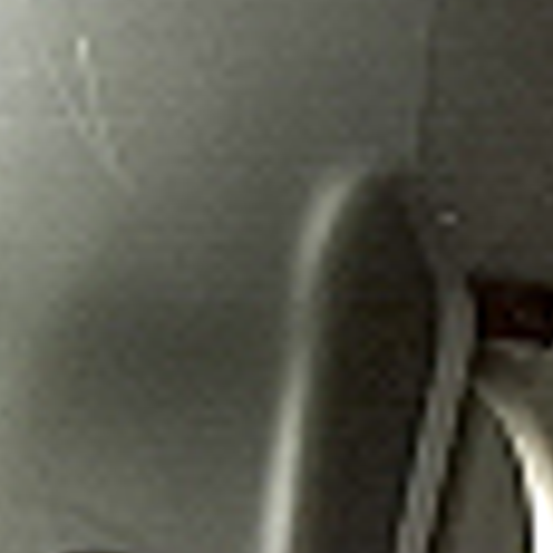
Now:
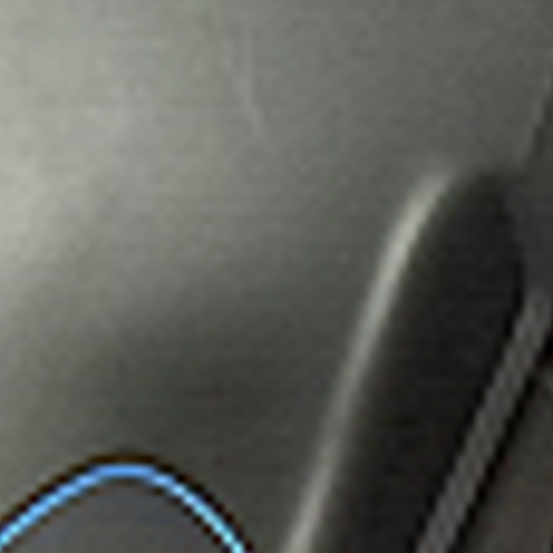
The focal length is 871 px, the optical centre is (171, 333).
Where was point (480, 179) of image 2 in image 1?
[373, 183]
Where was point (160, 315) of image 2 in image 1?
[71, 407]
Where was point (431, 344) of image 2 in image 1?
[359, 371]
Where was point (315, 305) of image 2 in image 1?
[231, 355]
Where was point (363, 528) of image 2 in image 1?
out of view
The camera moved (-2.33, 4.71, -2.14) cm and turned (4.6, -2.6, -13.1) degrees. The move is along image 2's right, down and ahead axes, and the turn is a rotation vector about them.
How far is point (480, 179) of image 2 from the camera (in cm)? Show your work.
Same point in image 1: (373, 183)
Lens distortion: small
Corrected for the turn = (373, 183) rotated by (-4.6, 2.6, 13.1) degrees = (434, 306)
Shift in y = 306 - 179 = 127 px
Pixels from centre = 306 - 333 = -27 px
Depth = (focal length · move down - pixels from centre · move ahead) / shift = (871 · 4.71 - (-27) · (-2.14)) / 127 = (4102.41 - 57.78) / 127 = 4044.63 / 127 = 31.8 cm
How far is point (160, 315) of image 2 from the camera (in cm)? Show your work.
Same point in image 1: (71, 407)
Lens distortion: small
Corrected for the turn = (71, 407) rotated by (-4.6, 2.6, 13.1) degrees = (88, 457)
Shift in y = 457 - 315 = 142 px
Pixels from centre = 457 - 333 = 124 px
Depth = (focal length · move down - pixels from centre · move ahead) / shift = (871 · 4.71 - 124 · (-2.14)) / 142 = (4102.41 - (-265.36)) / 142 = 4367.77 / 142 = 30.8 cm
